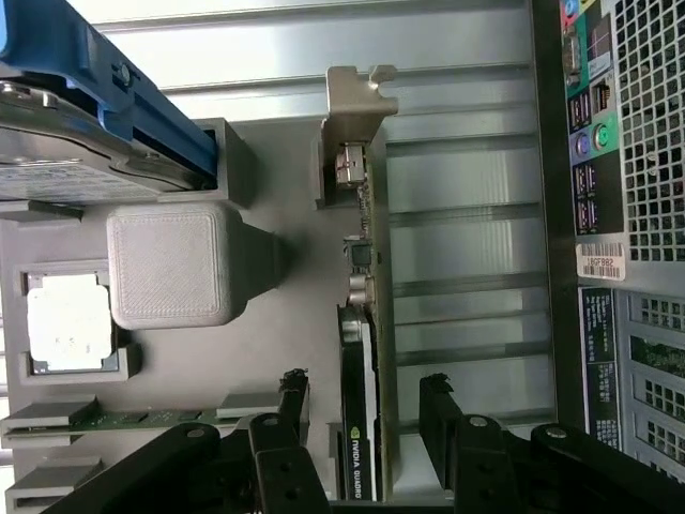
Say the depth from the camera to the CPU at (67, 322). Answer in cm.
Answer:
Estimated at 21.7 centimetres.
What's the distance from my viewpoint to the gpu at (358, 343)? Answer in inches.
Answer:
6.3 inches from the camera.
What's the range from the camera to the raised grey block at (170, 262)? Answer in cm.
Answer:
9.3 centimetres from the camera.
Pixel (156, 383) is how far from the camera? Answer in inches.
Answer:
Estimated at 9.2 inches.
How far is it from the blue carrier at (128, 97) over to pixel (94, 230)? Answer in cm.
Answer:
14.6 centimetres
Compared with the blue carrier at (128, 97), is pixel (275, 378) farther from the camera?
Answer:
Yes
